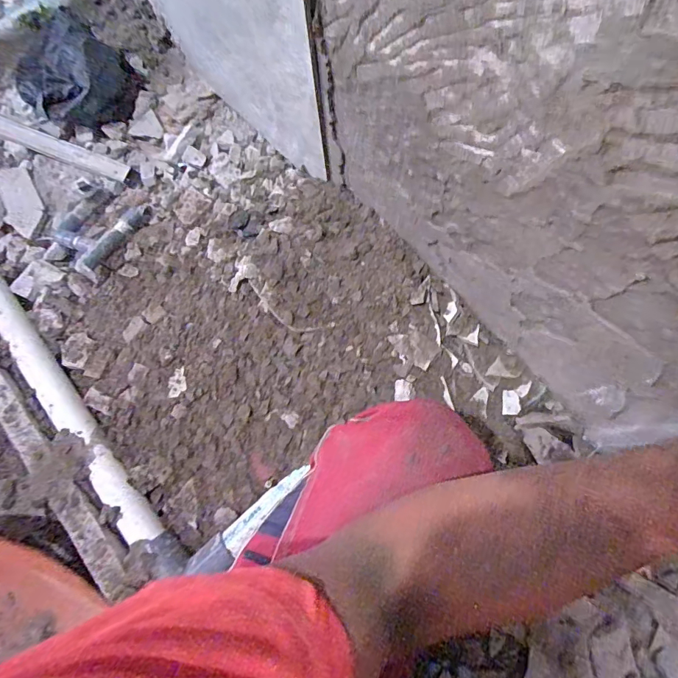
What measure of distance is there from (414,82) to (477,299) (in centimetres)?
34.0

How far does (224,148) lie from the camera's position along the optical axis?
0.89 meters

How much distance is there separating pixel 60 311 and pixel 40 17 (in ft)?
2.37

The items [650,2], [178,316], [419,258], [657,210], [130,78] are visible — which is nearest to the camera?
[650,2]

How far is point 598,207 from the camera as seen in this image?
1.126 ft

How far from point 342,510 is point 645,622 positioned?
608 millimetres

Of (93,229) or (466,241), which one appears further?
(93,229)

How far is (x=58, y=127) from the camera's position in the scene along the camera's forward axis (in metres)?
0.92

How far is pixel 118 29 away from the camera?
0.99m

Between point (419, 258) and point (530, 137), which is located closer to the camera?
point (530, 137)

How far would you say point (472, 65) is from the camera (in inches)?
13.57

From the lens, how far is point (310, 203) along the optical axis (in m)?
0.73

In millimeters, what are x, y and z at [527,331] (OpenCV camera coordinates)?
(271, -15, 603)

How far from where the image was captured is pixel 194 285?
792 mm

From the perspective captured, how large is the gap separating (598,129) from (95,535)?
2.611 ft

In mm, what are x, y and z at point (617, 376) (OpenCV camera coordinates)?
(345, 43, 520)

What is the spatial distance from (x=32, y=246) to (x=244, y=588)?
0.87 metres

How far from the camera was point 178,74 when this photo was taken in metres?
0.96

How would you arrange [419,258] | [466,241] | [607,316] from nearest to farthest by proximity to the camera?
[607,316] < [466,241] < [419,258]

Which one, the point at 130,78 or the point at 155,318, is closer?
the point at 155,318

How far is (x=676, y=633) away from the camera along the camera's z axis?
0.65 meters

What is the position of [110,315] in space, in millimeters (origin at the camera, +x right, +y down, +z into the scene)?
(-410, -51, 812)

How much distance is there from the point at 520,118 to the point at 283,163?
587 millimetres
